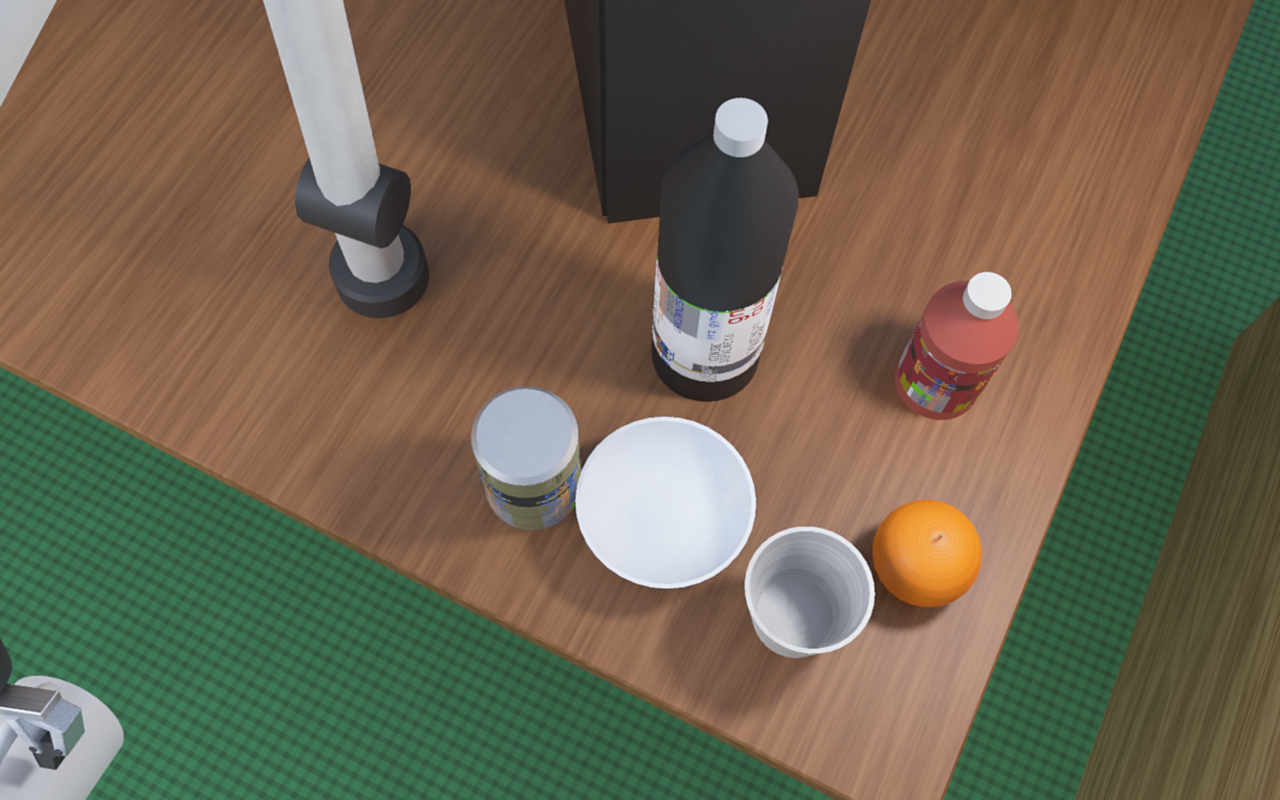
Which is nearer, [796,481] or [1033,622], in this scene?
[796,481]

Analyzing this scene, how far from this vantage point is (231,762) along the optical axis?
146.2 cm

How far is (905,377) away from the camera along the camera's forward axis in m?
0.956

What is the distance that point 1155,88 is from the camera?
110.7 cm

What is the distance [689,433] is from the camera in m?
0.927

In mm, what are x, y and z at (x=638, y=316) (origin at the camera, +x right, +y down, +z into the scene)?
(-1, -69, 1005)

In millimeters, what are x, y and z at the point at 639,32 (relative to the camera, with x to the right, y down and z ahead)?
(0, -247, 824)

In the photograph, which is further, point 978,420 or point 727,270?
point 978,420

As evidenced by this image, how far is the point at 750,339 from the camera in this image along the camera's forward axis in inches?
35.08

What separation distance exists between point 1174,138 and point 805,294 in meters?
0.373

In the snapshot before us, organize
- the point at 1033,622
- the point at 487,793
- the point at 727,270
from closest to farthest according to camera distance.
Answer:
the point at 727,270 → the point at 487,793 → the point at 1033,622

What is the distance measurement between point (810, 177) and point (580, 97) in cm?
22.3

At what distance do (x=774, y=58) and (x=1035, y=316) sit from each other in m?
0.321

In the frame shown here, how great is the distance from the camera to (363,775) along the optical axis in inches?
57.43

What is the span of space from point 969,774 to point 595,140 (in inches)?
36.29

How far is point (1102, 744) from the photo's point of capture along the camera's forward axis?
4.774 feet

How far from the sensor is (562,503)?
89.6 cm
